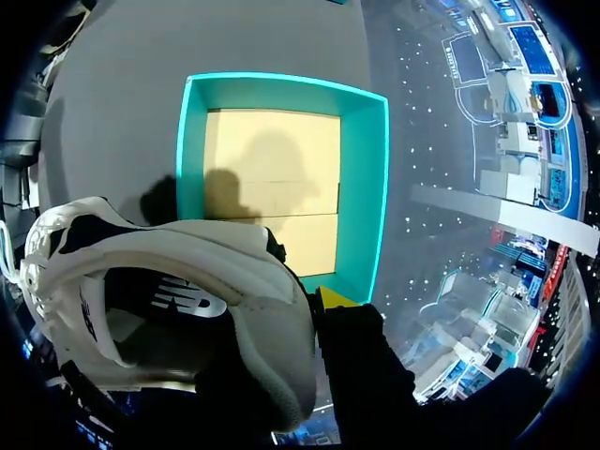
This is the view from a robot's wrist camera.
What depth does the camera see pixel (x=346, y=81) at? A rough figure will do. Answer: 38cm
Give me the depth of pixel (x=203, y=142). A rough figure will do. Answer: 31cm
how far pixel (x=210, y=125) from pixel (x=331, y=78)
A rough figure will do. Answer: 28cm
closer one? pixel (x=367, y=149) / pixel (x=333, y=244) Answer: pixel (x=367, y=149)
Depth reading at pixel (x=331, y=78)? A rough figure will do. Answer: 36cm
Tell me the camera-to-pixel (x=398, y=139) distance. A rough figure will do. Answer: 45cm
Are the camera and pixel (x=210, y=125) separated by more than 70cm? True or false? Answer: false
